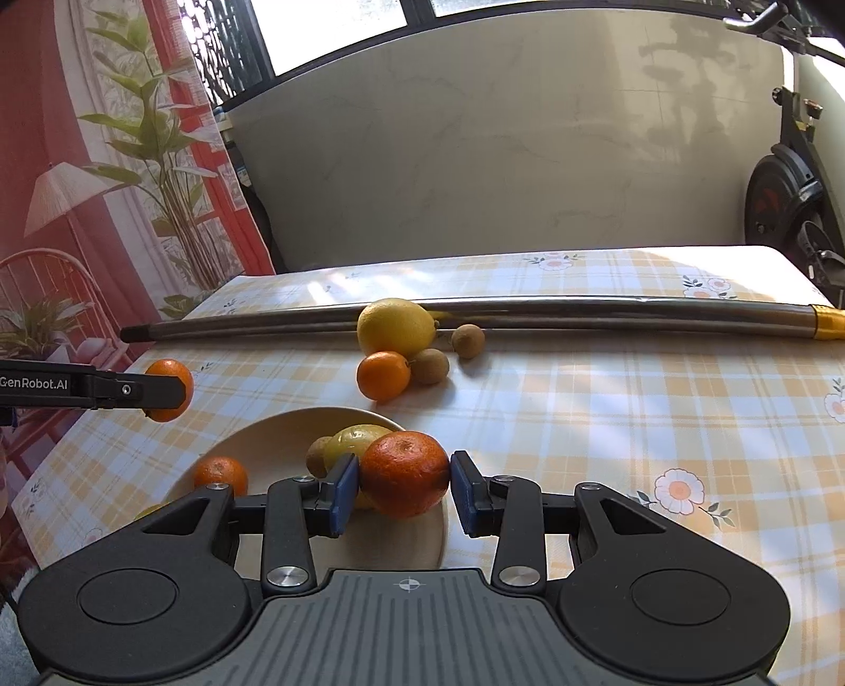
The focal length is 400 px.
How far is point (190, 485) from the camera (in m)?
0.243
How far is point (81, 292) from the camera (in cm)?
66.8
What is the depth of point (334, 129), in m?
1.350
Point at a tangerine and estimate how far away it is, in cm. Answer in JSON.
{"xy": [403, 470], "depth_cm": 13.1}
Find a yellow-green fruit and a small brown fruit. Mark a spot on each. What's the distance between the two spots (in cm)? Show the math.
Yellow-green fruit: pixel (397, 325), depth ≈ 30.1 cm
Small brown fruit: pixel (429, 368), depth ≈ 29.2 cm
Gap across the image ≈ 4.1 cm
Depth gap = 30.1 - 29.2 = 0.9 cm
Distance = √(gap across the image² + depth gap²) = √(4.1² + 0.9²) = 4.2 cm
